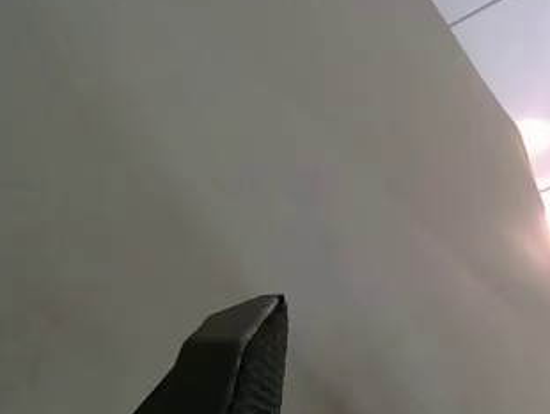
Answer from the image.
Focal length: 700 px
> Which one is more in the foreground, the spot at pixel x=377, y=203 or the spot at pixel x=119, y=279?
A: the spot at pixel x=377, y=203
B: the spot at pixel x=119, y=279
B
> Which one is more in the foreground, the spot at pixel x=54, y=59 or the spot at pixel x=103, y=318?
A: the spot at pixel x=103, y=318
B: the spot at pixel x=54, y=59
A
> Which one is more in the foreground, the spot at pixel x=96, y=310 or the spot at pixel x=313, y=391?
A: the spot at pixel x=313, y=391
B: the spot at pixel x=96, y=310
B
> Tell me the distance between the camera and the spot at pixel x=281, y=157.
A: 30 cm
B: 11 cm
C: 18 cm
D: 6 cm
A
